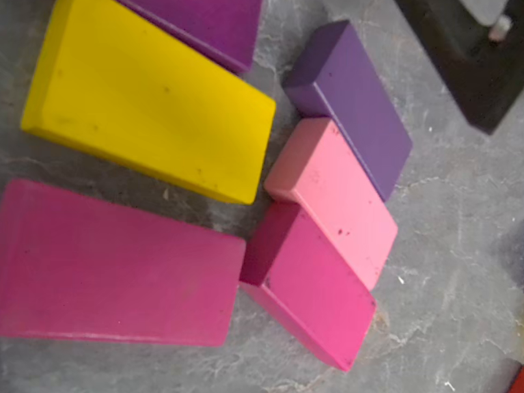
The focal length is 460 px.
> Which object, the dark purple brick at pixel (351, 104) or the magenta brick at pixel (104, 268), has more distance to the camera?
The dark purple brick.
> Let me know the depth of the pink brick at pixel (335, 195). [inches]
6.2 inches.
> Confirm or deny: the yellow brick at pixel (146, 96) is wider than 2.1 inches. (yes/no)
No.
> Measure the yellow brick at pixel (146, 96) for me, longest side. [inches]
2.4 inches.
